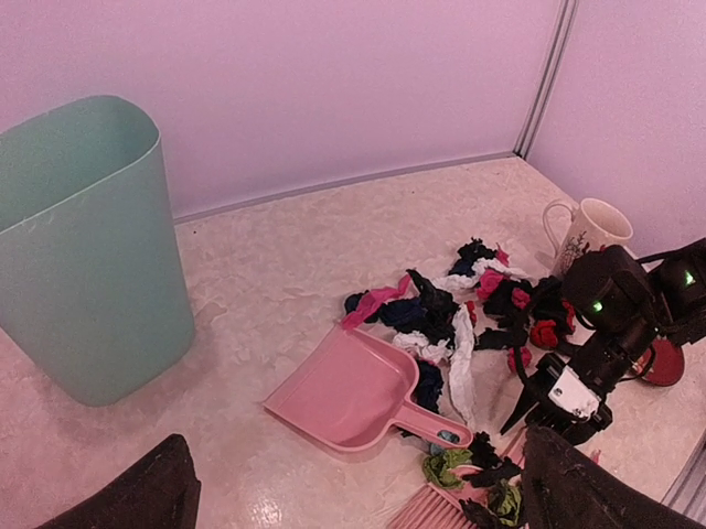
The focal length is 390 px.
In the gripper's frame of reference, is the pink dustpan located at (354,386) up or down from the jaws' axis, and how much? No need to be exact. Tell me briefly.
Move the gripper 22 cm down.
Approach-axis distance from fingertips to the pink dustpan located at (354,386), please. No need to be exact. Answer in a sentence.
In the pointing direction, the distance still to close between the jaws and the pink dustpan located at (354,386) is 26 cm.
